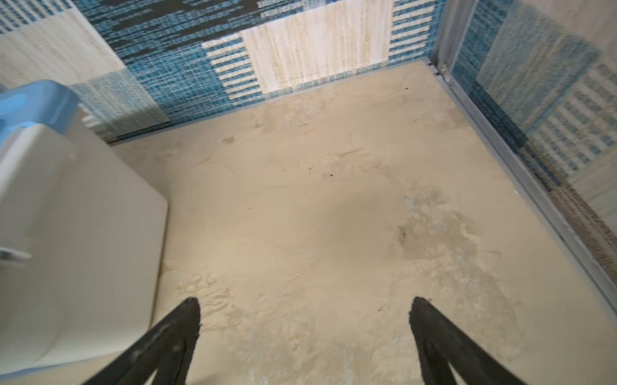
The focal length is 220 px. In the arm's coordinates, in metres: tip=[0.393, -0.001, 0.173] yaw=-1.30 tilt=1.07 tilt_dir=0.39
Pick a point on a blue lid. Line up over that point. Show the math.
Blue lid: at (52, 108)
Going straight down, the gripper lands at: (334, 330)
Offset right in the image ≈ -0.215 m
Offset up in the image ≈ 0.149 m
Image right, in the arm's axes = (cos(yaw), sin(yaw)) = (cos(-1.30), sin(-1.30)) = (0.267, -0.964)
Image up, in the arm's axes = (-sin(yaw), cos(yaw)) = (0.964, 0.267)
Move = offset right × image right + offset up × image up = -0.215 × (0.267, -0.964) + 0.149 × (0.964, 0.267) = (0.086, 0.247) m
Goal = tip + move = (0.393, -0.001) + (0.086, 0.247) = (0.479, 0.246) m
Distance to move = √(0.086² + 0.247²) = 0.262 m
Lined up before moving (within 0.02 m)? 0.262 ≥ 0.02, so no
